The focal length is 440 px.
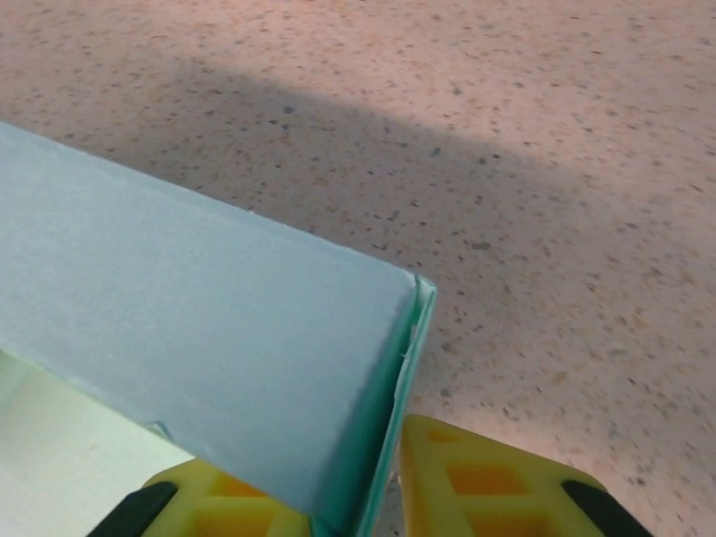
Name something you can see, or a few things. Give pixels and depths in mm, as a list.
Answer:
- box [191,347]: 72 mm

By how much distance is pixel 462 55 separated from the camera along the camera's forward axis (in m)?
0.203

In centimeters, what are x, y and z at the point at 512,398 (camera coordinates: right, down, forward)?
(5.8, 4.8, 16.6)

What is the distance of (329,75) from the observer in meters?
0.208

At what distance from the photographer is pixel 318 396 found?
6.7cm

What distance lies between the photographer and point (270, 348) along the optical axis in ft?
0.234

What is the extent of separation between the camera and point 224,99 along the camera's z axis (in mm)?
210

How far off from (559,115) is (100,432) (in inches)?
9.13

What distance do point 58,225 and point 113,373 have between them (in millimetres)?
36

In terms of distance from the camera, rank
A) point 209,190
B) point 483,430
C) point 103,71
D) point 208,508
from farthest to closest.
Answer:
point 103,71
point 209,190
point 483,430
point 208,508

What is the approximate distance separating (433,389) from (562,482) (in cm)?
10.9

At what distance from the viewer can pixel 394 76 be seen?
20.4 centimetres

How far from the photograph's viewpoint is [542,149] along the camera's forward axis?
7.43 inches

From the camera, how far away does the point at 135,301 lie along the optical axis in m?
0.077

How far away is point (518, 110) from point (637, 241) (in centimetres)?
7.5

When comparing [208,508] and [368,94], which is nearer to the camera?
[208,508]

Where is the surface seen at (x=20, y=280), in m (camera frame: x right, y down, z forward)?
(-0.063, 0.001, 0.080)
